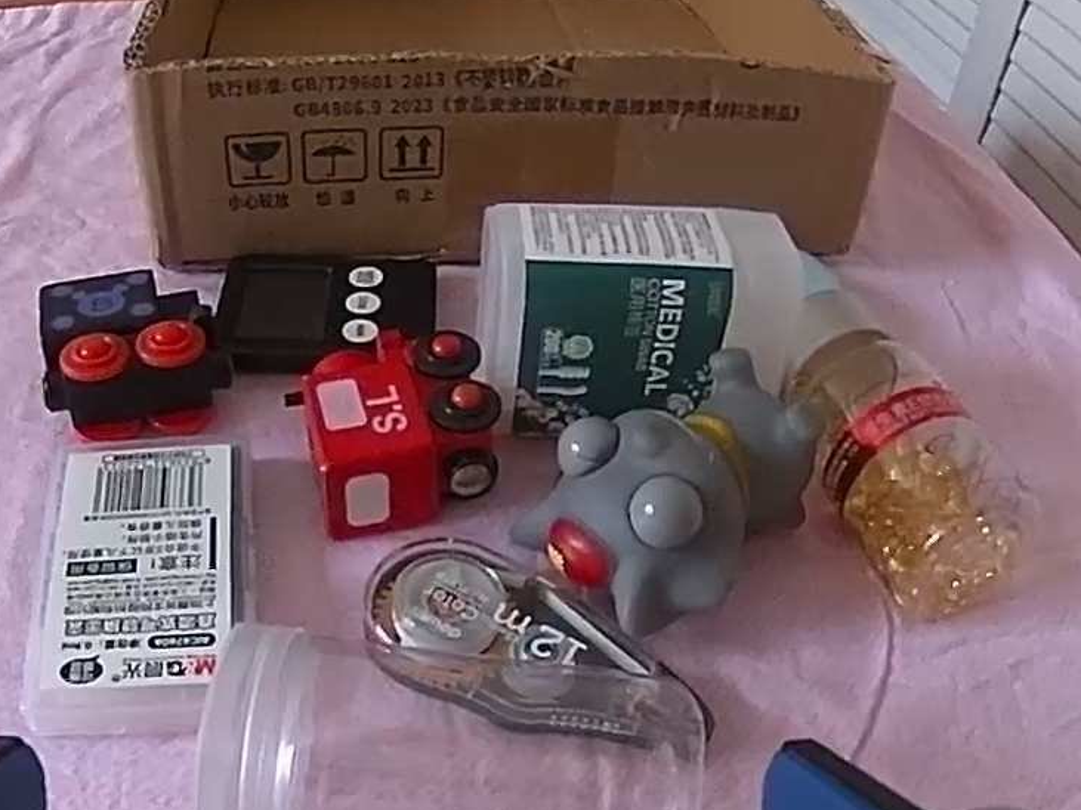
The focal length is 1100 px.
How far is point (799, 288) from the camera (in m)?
0.27
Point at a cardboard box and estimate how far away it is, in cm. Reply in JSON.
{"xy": [357, 64], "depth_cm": 31.3}
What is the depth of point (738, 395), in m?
0.28
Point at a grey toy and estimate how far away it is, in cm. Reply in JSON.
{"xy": [652, 504], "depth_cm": 24.7}
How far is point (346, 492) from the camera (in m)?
0.28
